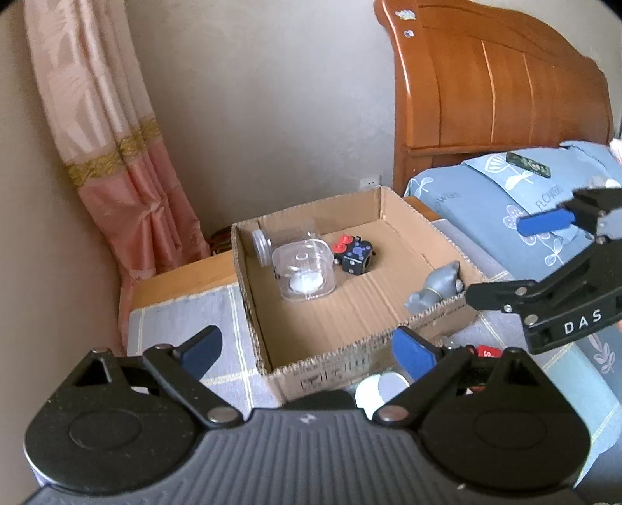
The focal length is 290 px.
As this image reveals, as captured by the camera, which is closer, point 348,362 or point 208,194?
point 348,362

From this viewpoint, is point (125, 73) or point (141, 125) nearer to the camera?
point (125, 73)

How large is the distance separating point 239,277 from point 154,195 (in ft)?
1.321

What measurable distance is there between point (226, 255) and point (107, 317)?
0.378 m

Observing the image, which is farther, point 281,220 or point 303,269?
point 281,220

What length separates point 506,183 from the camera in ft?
2.238

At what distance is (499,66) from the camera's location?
0.682 meters

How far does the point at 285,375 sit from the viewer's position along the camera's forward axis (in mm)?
228

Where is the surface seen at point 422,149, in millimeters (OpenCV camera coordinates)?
(350, -354, 789)

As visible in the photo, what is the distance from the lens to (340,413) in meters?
0.061

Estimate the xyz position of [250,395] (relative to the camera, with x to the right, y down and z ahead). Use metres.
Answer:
(-0.062, 0.140, 0.285)

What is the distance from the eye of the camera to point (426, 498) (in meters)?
0.035

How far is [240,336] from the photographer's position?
34.4 cm

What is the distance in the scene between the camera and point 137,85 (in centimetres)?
48.2

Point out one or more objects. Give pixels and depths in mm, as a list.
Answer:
- checked cloth (174, 315): 375 mm

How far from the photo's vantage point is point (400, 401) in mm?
64

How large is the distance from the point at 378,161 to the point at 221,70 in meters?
0.645

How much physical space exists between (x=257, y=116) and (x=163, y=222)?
0.449 m
